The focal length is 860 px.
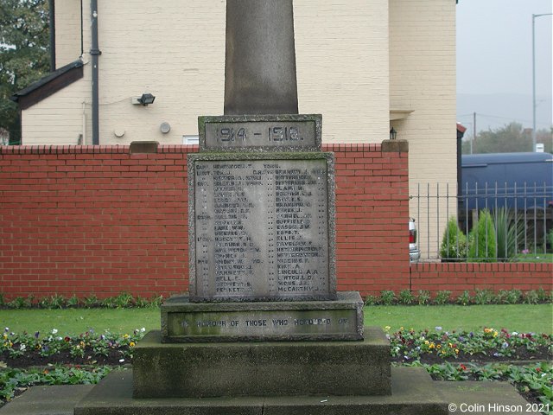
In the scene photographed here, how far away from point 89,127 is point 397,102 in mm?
6670

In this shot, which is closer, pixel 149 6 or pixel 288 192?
pixel 288 192

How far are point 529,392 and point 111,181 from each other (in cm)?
733

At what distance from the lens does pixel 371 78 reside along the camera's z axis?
15.7 meters

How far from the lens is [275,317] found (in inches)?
233

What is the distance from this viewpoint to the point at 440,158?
60.4 feet

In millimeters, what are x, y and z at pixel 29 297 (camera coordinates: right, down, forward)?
(-3602, 1318, 12578)

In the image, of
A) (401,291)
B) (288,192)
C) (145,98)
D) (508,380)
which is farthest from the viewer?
(145,98)

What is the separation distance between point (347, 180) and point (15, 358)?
18.2ft

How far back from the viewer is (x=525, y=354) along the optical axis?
8648mm

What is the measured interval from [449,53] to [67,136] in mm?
8215

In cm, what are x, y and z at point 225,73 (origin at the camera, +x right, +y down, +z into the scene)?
(-38, -101, 646)

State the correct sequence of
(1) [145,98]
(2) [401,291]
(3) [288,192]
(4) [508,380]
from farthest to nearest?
(1) [145,98] > (2) [401,291] > (4) [508,380] > (3) [288,192]

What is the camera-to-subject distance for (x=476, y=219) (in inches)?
556

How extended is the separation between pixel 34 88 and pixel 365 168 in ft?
21.3

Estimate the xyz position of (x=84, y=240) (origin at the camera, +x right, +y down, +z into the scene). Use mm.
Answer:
(-2798, 484, 12539)

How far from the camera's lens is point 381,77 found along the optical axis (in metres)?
15.7

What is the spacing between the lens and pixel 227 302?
6.05 m

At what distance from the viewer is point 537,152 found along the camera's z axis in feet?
93.1

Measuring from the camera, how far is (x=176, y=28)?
15.7 meters

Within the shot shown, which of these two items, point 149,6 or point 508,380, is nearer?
point 508,380

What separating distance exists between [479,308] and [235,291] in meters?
6.77
